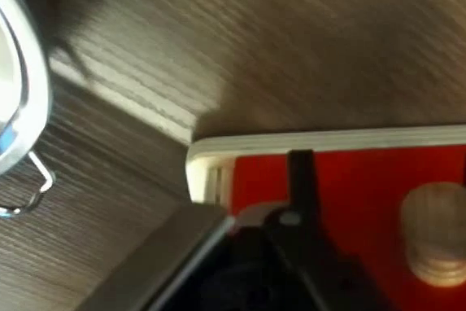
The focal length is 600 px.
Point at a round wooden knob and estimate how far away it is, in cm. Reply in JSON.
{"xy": [445, 212], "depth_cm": 14.7}
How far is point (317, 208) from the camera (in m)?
0.131
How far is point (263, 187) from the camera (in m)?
0.180
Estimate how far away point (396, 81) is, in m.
0.191
